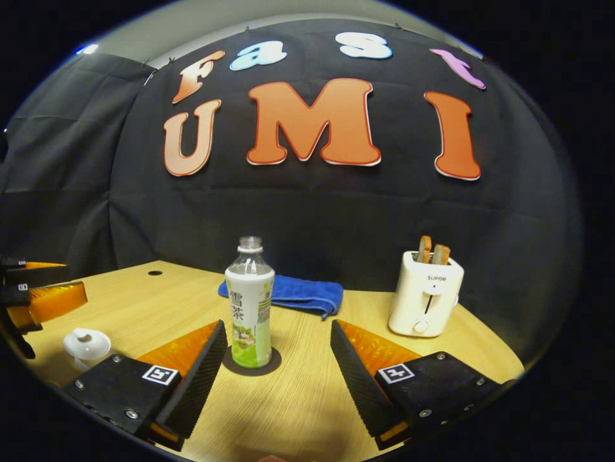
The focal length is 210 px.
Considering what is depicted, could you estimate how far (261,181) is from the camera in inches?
20.77

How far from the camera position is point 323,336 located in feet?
1.10

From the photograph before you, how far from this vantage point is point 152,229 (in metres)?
0.65

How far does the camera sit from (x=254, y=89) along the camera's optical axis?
486 mm

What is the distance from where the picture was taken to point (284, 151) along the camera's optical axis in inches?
19.57

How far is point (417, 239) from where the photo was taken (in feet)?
1.54

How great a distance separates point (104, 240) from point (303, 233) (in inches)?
36.59

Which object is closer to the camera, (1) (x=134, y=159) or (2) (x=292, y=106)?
(2) (x=292, y=106)

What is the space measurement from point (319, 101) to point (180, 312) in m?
0.67

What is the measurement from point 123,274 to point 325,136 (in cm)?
78.1

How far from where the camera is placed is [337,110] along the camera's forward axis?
44.6cm

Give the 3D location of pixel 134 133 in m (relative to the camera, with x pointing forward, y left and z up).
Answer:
(0.618, 0.799, 0.557)

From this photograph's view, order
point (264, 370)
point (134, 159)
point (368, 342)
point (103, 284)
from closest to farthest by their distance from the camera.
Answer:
point (368, 342), point (264, 370), point (103, 284), point (134, 159)

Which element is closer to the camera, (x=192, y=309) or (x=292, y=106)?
(x=192, y=309)

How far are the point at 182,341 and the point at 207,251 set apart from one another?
570 millimetres

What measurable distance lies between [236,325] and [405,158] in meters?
0.51

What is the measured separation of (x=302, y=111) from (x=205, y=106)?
1.194 ft

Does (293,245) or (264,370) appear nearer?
(264,370)

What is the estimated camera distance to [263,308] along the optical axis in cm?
21.7

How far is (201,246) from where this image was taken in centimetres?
60.8

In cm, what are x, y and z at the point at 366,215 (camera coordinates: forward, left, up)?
(48.8, -14.4, 4.3)

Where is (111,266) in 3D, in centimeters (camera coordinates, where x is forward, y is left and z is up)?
(64.4, 93.2, -19.1)

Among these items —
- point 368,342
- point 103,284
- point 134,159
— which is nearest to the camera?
point 368,342
